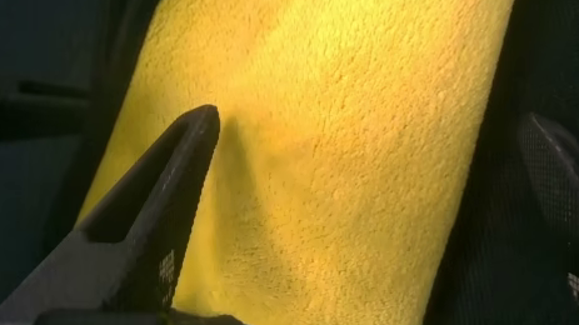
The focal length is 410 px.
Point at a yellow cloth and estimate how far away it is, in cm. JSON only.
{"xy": [327, 30], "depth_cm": 11.5}
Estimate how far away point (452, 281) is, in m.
0.144
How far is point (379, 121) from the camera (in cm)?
11.1
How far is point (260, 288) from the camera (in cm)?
12.7
